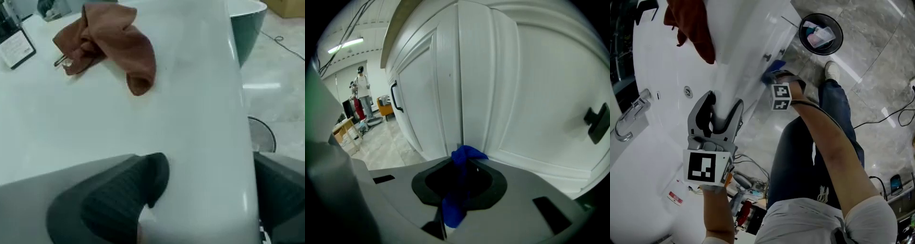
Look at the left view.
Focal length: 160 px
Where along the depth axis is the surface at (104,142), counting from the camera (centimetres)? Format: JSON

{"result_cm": 13.1}

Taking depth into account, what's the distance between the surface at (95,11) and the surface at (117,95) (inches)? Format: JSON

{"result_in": 5.3}

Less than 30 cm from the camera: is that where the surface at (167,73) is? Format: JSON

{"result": true}

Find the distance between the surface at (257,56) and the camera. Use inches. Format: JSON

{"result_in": 43.0}

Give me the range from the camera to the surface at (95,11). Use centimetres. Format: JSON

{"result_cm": 19.6}

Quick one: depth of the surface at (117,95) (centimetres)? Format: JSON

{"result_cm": 16.4}

